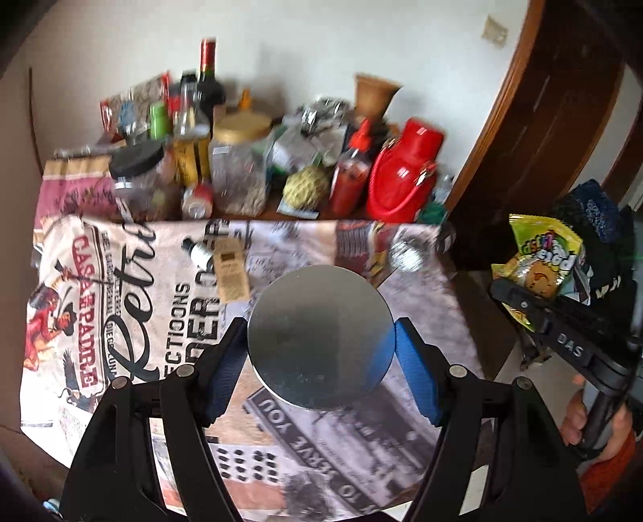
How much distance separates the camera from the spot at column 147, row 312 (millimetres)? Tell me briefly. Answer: The spot at column 147, row 312 has a depth from the camera of 266 mm.
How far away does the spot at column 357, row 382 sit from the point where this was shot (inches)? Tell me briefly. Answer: The spot at column 357, row 382 is at a depth of 3.9 in.
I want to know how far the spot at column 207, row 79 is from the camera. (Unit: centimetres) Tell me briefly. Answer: The camera sees the spot at column 207, row 79 at a depth of 28.2 cm.
